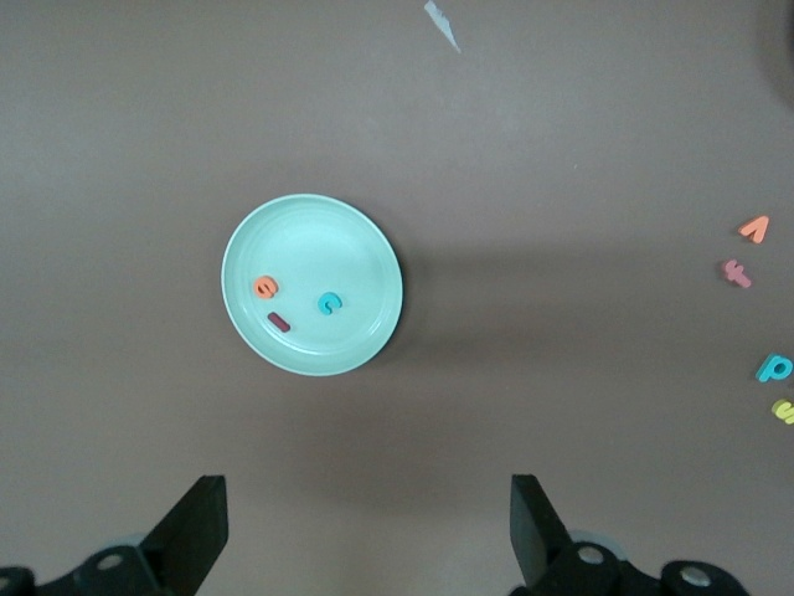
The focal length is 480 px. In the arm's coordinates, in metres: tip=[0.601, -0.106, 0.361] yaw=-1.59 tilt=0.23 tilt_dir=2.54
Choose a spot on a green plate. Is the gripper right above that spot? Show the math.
Green plate: at (326, 257)
Where the gripper would land: (434, 266)
Offset right in the picture: about -0.115 m
Offset up in the picture: about 0.011 m
Picture right, in the arm's axes = (cos(yaw), sin(yaw)) = (cos(-1.59), sin(-1.59)) = (-0.019, -1.000)
Picture up, in the arm's axes = (-sin(yaw), cos(yaw)) = (1.000, -0.019)
Move = offset right * picture right + offset up * picture up = -0.115 * (-0.019, -1.000) + 0.011 * (1.000, -0.019) = (0.013, 0.115) m
Goal = tip + move = (0.601, -0.106) + (0.013, 0.115) = (0.614, 0.009) m
Length of the move = sqrt(0.013^2 + 0.115^2) = 0.116 m
Lined up (within 0.02 m)? 0.116 >= 0.02, so no
